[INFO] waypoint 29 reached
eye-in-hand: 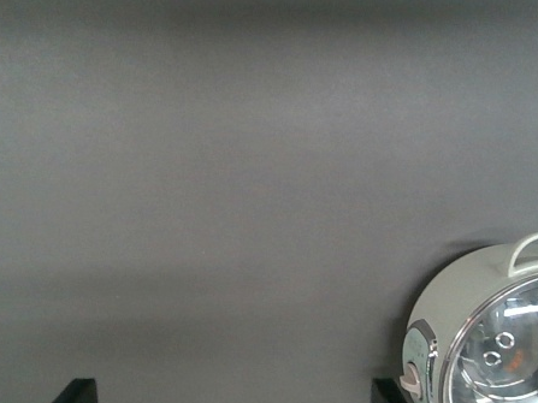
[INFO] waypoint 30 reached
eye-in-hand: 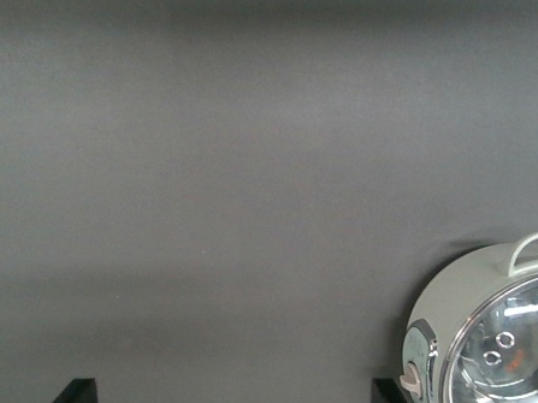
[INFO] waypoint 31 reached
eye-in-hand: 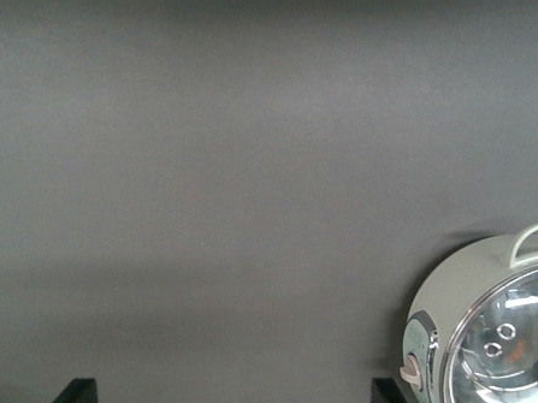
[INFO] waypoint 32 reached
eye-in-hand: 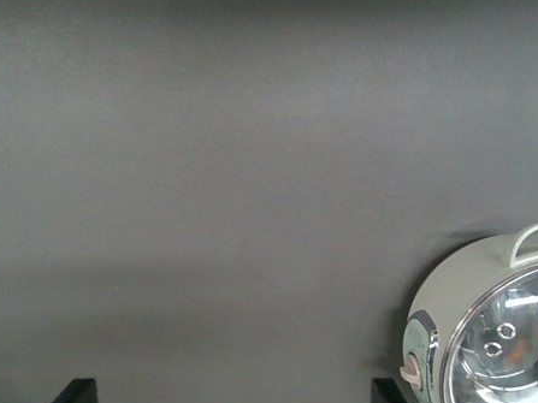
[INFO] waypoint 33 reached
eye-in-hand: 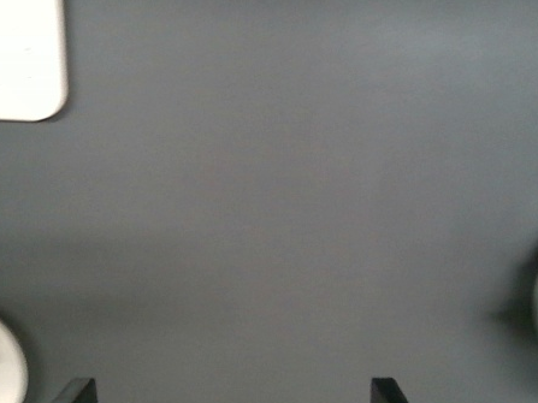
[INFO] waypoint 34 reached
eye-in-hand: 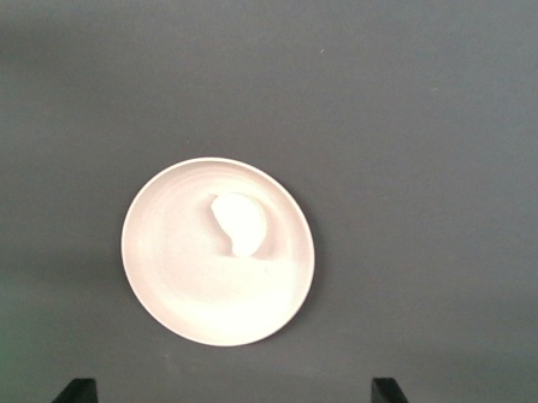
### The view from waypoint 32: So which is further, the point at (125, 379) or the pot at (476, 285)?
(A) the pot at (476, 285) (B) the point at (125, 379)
(B) the point at (125, 379)

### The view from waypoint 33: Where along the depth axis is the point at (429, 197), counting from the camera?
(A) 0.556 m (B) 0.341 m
(A) 0.556 m

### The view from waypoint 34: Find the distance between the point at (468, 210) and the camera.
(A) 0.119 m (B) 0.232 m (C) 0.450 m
(C) 0.450 m

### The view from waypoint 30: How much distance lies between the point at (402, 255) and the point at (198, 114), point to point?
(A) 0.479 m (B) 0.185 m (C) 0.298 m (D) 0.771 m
(C) 0.298 m

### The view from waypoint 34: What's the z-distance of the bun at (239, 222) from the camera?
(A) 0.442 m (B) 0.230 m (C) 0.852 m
(A) 0.442 m

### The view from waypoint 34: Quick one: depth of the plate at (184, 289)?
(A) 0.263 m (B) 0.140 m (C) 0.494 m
(C) 0.494 m

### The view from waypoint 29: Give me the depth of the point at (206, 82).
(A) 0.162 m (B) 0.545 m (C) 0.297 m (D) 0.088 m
(B) 0.545 m

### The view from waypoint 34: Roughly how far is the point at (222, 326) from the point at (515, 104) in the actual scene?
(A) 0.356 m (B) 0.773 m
(A) 0.356 m

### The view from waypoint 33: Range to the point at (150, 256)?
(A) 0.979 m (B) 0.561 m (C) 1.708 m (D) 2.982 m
(B) 0.561 m

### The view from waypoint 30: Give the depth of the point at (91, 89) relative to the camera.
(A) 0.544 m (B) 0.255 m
(A) 0.544 m

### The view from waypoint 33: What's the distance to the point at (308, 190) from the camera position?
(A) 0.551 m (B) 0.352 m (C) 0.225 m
(A) 0.551 m

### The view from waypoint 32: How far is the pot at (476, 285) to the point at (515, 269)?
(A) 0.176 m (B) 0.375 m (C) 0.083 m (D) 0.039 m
(D) 0.039 m

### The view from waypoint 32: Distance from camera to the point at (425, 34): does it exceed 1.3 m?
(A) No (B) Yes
(A) No

